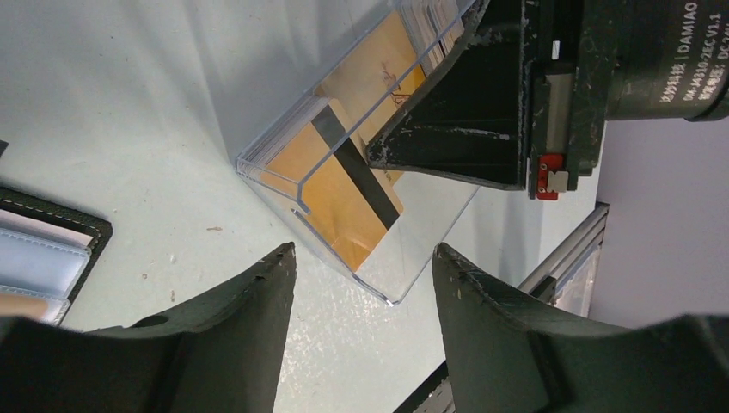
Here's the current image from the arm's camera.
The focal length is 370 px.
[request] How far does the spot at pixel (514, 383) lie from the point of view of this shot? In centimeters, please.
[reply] approximately 6.6 cm
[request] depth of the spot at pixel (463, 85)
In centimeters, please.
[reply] approximately 15.4 cm
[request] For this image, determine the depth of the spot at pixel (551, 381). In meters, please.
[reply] approximately 0.055 m
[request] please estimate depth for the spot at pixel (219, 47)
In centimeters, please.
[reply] approximately 16.3 cm
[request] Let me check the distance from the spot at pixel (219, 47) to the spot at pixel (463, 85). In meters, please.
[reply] approximately 0.108 m
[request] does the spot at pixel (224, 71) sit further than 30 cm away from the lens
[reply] no
